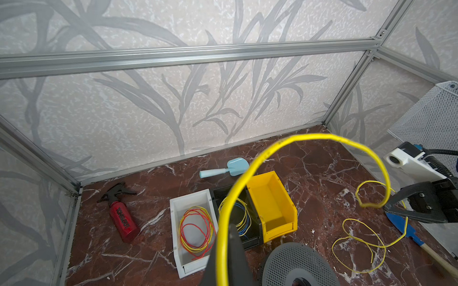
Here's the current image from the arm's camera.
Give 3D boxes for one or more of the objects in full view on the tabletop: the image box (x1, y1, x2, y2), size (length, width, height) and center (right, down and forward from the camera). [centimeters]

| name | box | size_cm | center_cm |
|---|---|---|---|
| red spray bottle | [97, 182, 140, 242] | [18.6, 8.3, 4.6] | [-32.5, 19.6, 50.4] |
| light blue toy shovel | [199, 158, 249, 178] | [19.5, 6.1, 3.3] | [-1.8, 9.4, 64.0] |

